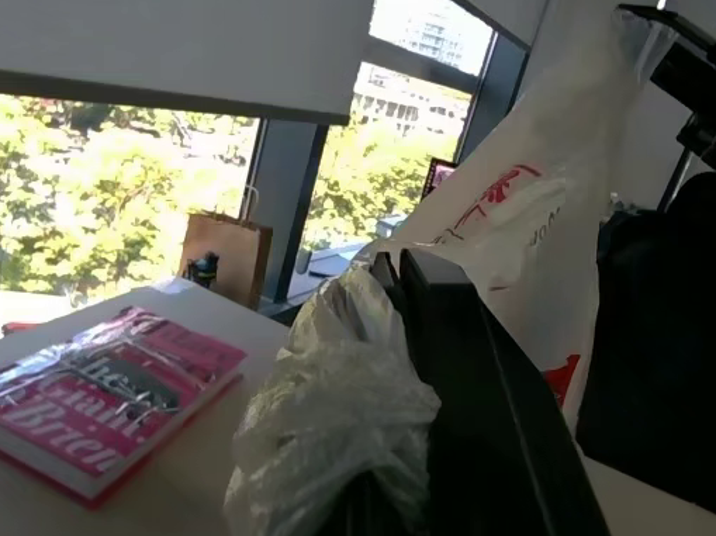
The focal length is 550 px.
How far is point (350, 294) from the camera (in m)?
0.08
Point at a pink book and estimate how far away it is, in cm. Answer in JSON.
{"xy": [82, 408], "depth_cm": 45.8}
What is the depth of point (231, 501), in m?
0.07
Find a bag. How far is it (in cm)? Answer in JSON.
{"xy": [516, 214], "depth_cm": 13.9}
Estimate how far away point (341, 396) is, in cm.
6.6
